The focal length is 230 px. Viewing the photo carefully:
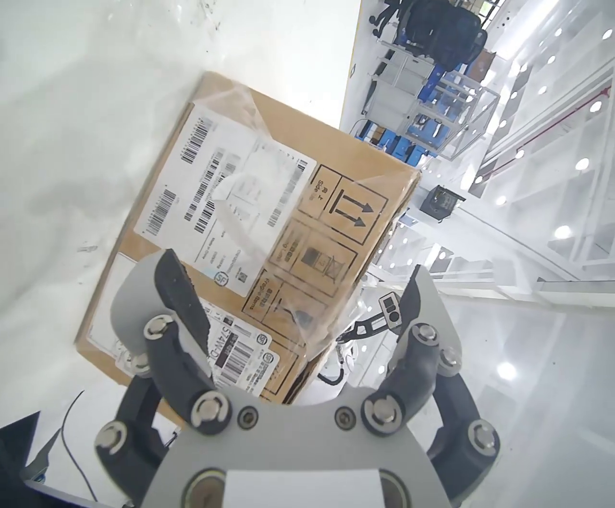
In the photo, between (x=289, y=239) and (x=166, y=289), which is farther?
(x=289, y=239)

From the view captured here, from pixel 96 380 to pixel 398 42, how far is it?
349.3 centimetres

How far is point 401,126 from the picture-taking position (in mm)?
4109

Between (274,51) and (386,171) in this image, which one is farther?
(274,51)

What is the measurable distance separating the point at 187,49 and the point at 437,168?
5.988 meters

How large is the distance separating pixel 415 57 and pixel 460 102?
141.9 centimetres

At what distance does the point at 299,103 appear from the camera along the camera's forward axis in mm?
317

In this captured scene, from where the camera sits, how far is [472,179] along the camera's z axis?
4911 mm

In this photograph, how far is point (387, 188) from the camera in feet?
0.463

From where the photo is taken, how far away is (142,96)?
0.126 meters

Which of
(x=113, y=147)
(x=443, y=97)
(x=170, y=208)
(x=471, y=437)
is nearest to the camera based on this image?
(x=471, y=437)

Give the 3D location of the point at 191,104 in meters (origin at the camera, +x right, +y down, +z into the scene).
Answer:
(-0.076, -0.107, 0.155)

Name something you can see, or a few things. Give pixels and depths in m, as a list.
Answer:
- box (268,201): 0.148 m
- bare counter (71,120): 0.101 m

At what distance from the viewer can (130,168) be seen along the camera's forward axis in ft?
0.472

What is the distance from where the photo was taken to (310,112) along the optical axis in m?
0.370

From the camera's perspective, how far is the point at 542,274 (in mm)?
3934

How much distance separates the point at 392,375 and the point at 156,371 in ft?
0.235

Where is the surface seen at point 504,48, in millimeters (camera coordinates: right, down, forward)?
(4142, -4220, 4075)
